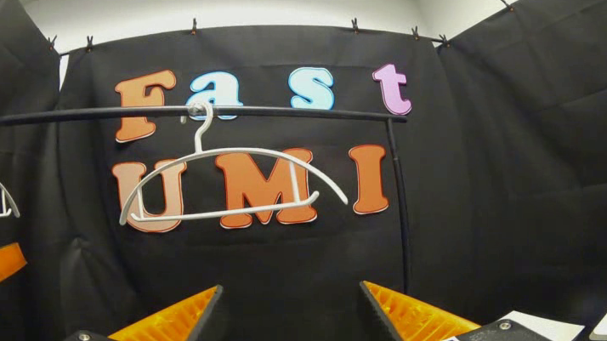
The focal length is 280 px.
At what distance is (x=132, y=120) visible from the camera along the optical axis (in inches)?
39.24

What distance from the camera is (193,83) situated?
1113mm

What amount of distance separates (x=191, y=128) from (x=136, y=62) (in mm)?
545

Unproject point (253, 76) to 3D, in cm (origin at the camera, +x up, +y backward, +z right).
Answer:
(49.8, -118.4, -22.7)

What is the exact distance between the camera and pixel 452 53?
1.393 metres

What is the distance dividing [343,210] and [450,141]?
2.509 feet

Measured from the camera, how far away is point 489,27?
1.099m

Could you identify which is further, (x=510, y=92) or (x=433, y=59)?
(x=433, y=59)

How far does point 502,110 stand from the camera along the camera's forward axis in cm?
110.6

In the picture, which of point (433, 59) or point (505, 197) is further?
point (433, 59)

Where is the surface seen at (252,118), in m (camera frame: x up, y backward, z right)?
(0.255, -1.148, -0.218)

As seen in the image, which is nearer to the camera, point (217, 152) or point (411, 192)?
point (217, 152)

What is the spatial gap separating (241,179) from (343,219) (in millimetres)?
464

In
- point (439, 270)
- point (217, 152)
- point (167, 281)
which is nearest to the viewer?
point (217, 152)

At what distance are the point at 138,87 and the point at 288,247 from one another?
104.7 cm

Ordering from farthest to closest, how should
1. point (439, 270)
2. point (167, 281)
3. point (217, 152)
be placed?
point (439, 270), point (167, 281), point (217, 152)

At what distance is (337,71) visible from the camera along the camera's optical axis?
49.93 inches

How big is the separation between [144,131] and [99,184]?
35.3 cm

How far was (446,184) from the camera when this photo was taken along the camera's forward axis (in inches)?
50.23

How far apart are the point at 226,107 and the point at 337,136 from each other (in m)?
0.792

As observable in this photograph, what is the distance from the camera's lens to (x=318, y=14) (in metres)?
2.019

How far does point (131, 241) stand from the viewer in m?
0.950

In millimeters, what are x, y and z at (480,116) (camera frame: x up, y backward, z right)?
(324, -1247, 985)
